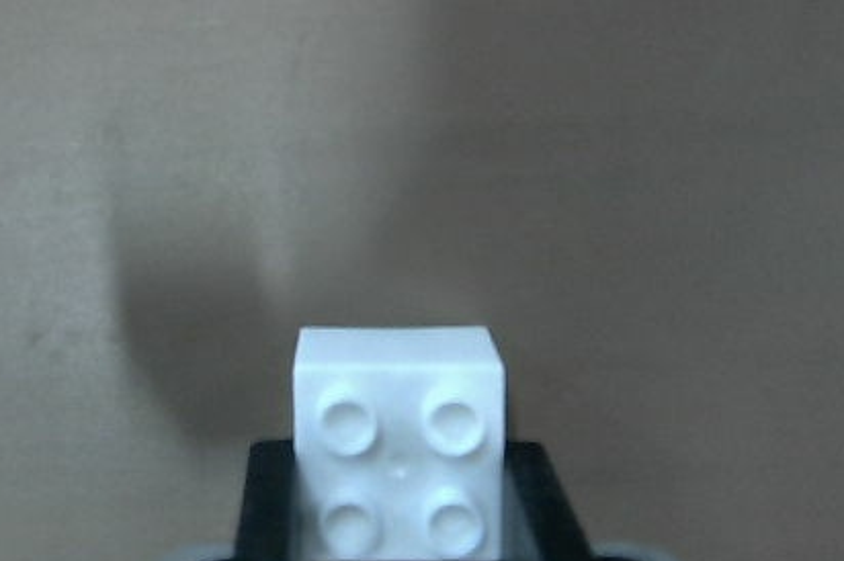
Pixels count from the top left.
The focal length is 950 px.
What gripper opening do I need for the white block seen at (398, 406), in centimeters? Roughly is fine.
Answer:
~3 cm
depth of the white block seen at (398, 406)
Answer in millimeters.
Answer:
~144 mm
